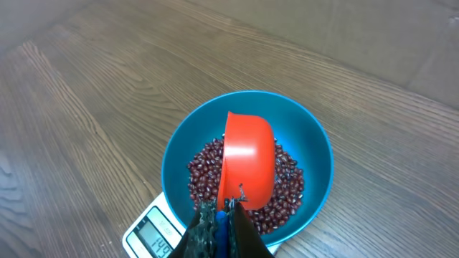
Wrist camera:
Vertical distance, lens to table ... 12.1 inches
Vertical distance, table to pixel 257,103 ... 3.6 inches
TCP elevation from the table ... 8.3 inches
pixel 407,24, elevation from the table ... 3.7 inches
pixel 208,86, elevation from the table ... 0.0 inches
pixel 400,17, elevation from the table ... 3.9 inches
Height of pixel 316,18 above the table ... 2.4 inches
